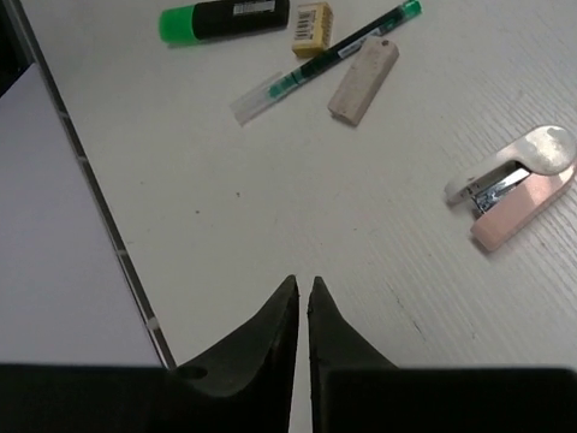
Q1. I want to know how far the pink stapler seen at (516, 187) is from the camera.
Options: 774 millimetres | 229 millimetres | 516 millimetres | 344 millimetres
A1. 229 millimetres

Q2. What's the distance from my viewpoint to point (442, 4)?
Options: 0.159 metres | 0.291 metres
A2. 0.291 metres

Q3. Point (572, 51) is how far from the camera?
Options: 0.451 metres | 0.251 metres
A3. 0.251 metres

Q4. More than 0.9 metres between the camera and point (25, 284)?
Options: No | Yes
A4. No

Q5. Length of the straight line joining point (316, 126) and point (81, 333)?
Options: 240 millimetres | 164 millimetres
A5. 240 millimetres

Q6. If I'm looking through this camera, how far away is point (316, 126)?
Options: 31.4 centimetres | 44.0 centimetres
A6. 31.4 centimetres

